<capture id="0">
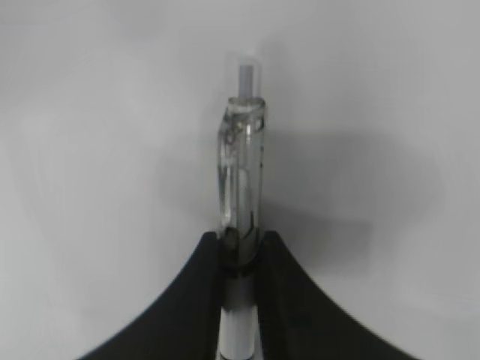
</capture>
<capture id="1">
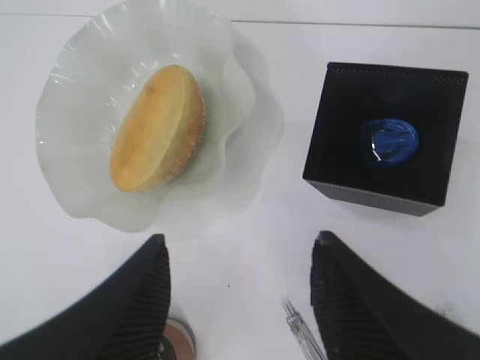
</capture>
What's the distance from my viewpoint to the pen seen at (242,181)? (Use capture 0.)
3.9 inches
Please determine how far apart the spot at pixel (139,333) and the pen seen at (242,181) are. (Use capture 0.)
1.8 inches
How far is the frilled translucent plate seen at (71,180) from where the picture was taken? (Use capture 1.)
13.4 inches
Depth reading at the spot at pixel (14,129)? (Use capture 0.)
4.6 inches
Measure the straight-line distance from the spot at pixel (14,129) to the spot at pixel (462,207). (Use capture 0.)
5.6 inches
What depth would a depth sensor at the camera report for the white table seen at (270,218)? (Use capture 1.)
12.4 inches
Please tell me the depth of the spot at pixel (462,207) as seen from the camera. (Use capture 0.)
4.6 inches
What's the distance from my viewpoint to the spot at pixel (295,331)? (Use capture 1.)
11.2 inches
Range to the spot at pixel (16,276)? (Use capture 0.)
5.2 inches
